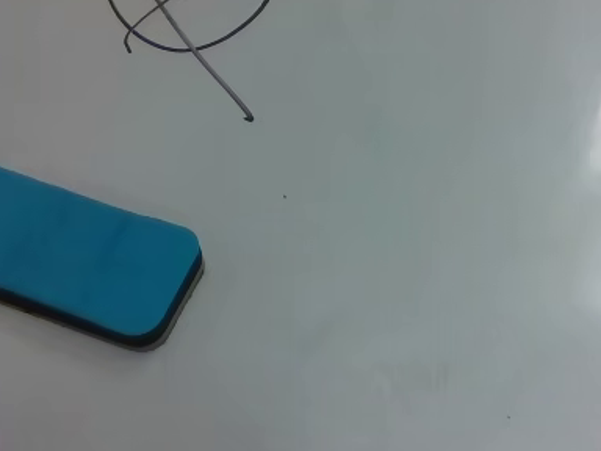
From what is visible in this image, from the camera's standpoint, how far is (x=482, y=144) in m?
0.438

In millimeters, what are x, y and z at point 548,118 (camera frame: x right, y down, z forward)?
(119, -51, 445)

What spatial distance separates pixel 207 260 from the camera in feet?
1.345

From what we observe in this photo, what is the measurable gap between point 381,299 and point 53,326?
0.441 feet

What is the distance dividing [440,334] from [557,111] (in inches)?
5.18

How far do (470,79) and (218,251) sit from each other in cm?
15.2

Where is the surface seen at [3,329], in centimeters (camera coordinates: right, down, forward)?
(-11.9, 4.2, 39.4)

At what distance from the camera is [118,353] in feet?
1.277

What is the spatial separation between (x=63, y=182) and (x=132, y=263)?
69mm

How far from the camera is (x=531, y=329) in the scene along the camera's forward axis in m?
0.392

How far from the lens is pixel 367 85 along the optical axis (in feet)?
1.495

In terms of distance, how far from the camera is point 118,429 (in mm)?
374

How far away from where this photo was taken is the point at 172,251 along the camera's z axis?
1.267 ft

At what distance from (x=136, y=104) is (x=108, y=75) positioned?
0.071 feet

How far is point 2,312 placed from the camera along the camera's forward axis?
39.8 centimetres

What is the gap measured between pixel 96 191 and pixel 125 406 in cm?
10.1

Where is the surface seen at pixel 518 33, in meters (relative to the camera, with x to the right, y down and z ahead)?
(0.111, -0.097, 0.470)

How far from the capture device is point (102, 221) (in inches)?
15.41
